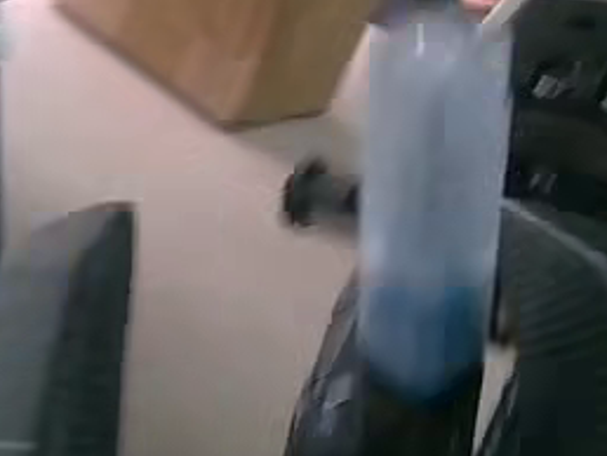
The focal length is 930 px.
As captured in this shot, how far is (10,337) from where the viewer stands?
0.07m

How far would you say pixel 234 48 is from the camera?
1.232 feet

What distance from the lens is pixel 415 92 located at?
90 millimetres

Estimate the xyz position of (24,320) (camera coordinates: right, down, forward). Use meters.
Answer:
(-0.022, 0.007, 0.071)

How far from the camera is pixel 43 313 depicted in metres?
0.07

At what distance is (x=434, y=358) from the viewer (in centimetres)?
9.6

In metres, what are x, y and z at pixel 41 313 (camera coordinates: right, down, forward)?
(-0.021, 0.007, 0.072)

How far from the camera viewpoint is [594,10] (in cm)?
15.4

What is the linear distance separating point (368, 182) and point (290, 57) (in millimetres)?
297

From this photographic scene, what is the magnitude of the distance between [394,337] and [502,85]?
0.091 feet

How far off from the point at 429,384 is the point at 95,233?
3.7 cm

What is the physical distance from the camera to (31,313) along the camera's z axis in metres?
0.07

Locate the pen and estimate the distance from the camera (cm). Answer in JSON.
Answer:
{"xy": [427, 198], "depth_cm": 9.2}

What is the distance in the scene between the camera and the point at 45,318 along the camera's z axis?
0.233 ft
